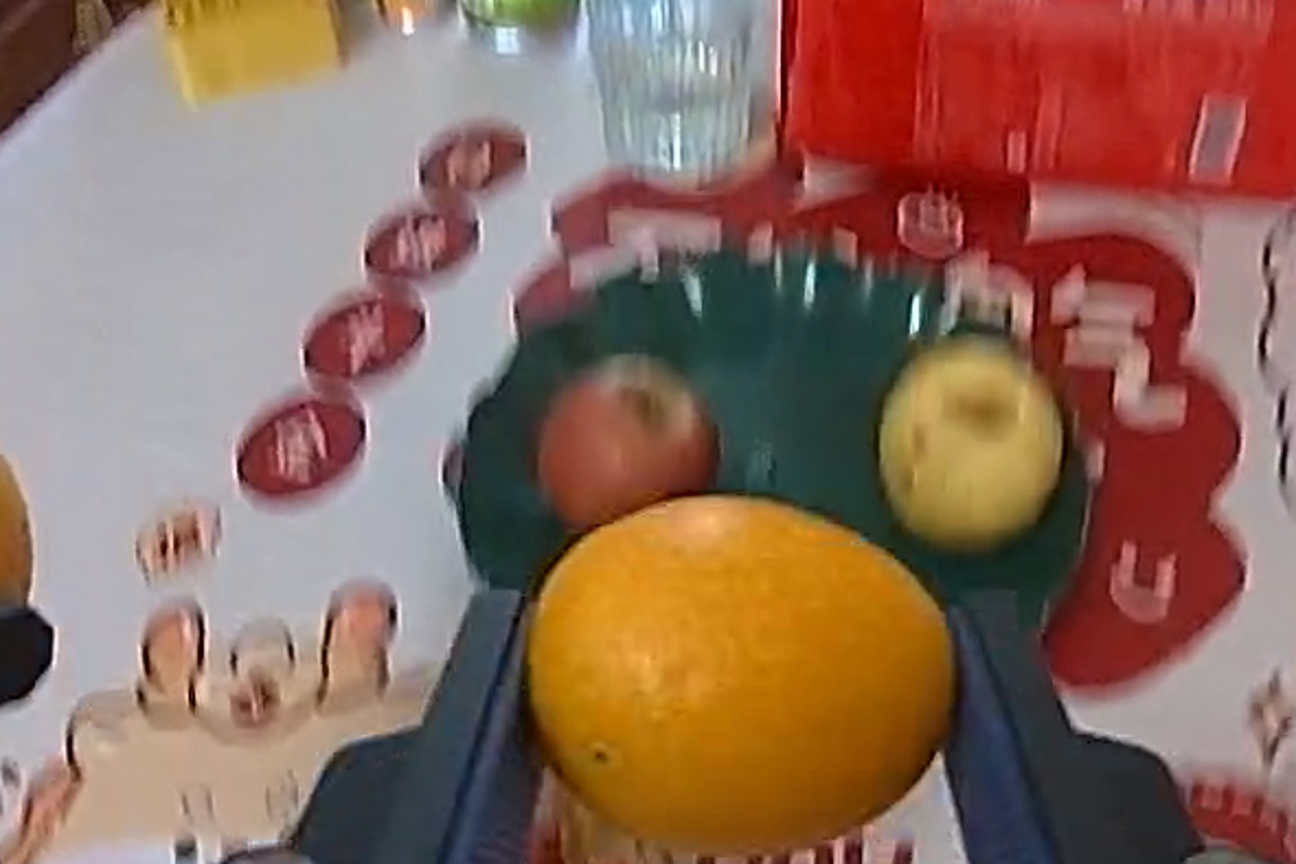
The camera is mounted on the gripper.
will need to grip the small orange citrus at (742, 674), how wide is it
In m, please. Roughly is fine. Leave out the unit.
0.03

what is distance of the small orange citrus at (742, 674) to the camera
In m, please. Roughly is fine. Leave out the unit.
0.10

